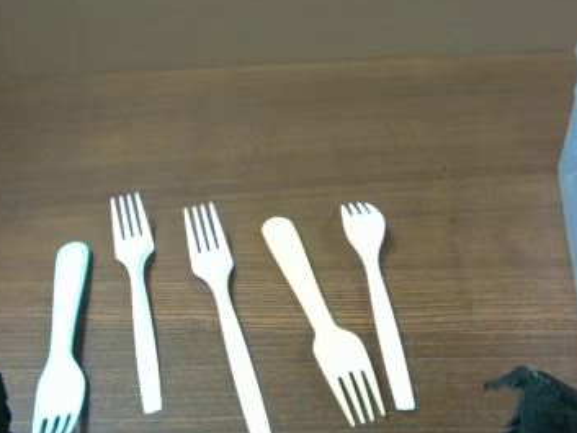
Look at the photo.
Would the white fork at (134,241) remain out ahead of the end effector after it moves 10 centimeters forward? Write 1 for yes and 0 for no. 1
Compute the distance from the fingertips to the pale handle at (280,231). 27.6 centimeters.
Checking alignment with the white fork at (134,241): does the arm go left or right? Left.
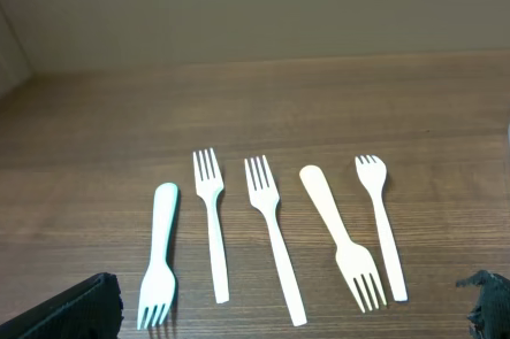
Would the pale handle at (312,175) remain out ahead of the end effector after it moves 10 centimeters forward? Write 1 for yes and 0 for no. 1
Compute the distance from the fingertips to the white fork at (210,182). 29.4 centimeters.
Checking alignment with the pale handle at (312,175): does the arm go left or right? Right.
